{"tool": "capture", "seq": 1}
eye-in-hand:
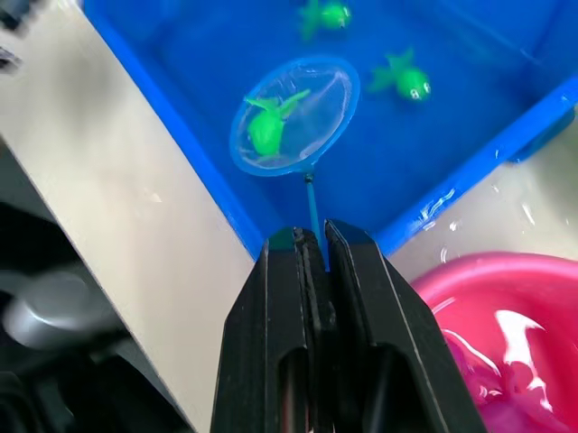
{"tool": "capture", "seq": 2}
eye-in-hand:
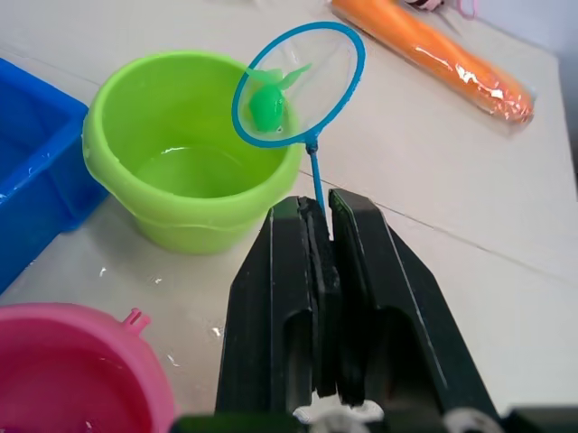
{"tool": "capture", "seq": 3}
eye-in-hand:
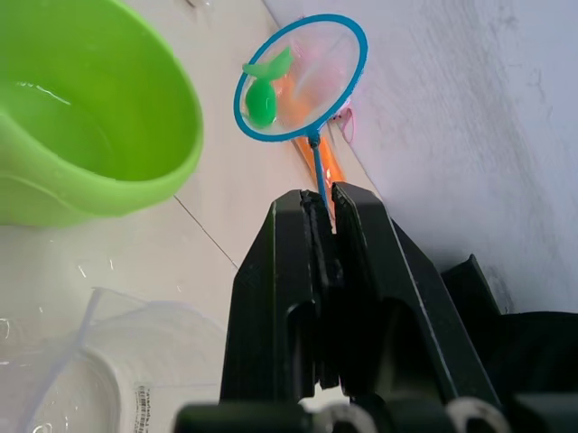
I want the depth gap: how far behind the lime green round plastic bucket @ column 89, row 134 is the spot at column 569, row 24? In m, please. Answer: 0.274 m more distance.
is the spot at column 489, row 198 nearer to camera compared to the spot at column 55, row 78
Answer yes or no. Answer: No.
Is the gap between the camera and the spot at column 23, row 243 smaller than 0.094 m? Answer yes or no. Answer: No.
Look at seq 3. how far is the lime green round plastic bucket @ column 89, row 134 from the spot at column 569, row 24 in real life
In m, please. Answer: 0.629 m
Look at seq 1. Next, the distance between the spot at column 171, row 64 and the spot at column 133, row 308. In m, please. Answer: It's about 0.209 m.
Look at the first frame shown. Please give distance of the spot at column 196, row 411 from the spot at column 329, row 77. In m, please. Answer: Close to 0.236 m.
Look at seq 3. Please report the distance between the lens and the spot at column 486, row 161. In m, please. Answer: It's about 0.644 m away.
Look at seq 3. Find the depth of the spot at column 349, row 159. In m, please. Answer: 0.685 m.
